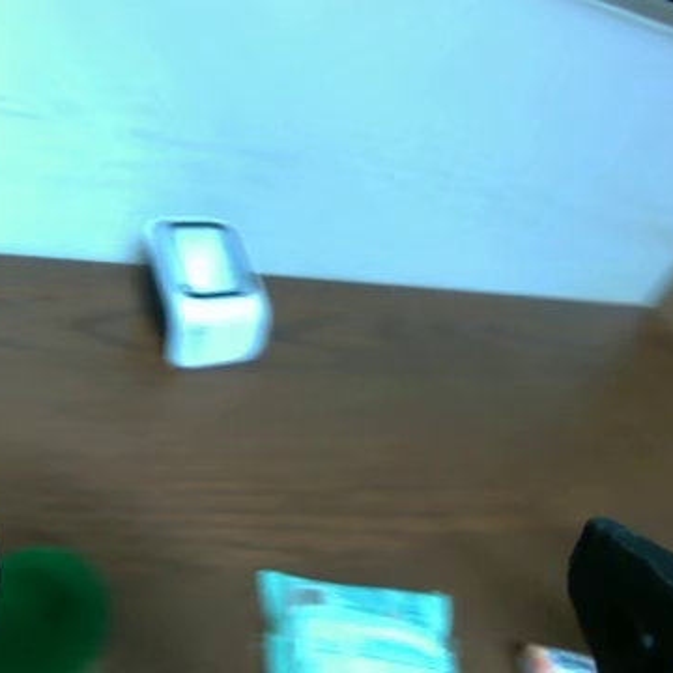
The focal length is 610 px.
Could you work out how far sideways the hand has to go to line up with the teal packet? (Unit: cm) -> right by 5.3
